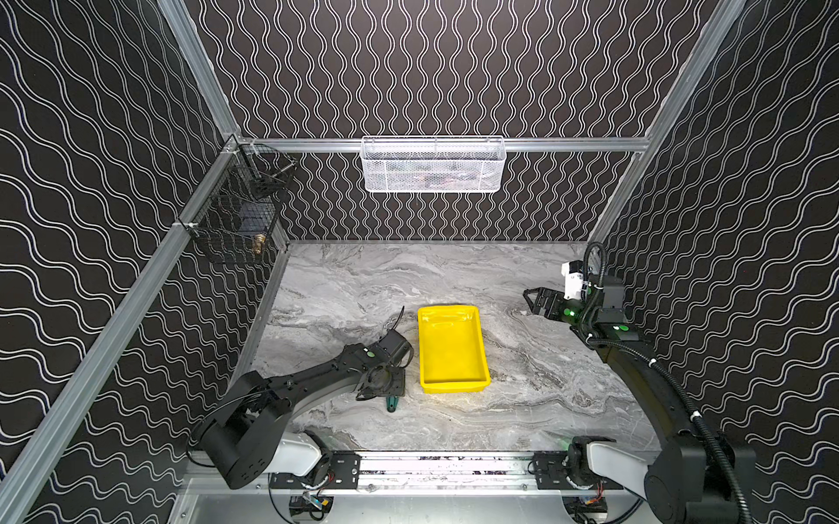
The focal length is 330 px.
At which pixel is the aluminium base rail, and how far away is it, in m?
(379, 472), 0.768 m
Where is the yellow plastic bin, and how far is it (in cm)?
(452, 351), 93.5 cm
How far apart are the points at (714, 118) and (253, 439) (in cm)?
112.4
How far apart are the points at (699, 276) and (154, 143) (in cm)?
124.1
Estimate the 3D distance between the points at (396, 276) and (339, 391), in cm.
60.3
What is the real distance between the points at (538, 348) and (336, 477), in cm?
63.0
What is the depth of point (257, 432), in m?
0.428
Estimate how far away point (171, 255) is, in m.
0.671
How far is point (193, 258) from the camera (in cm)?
78.7
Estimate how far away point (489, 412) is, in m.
0.850
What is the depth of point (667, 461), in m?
0.428
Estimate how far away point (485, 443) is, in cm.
80.1
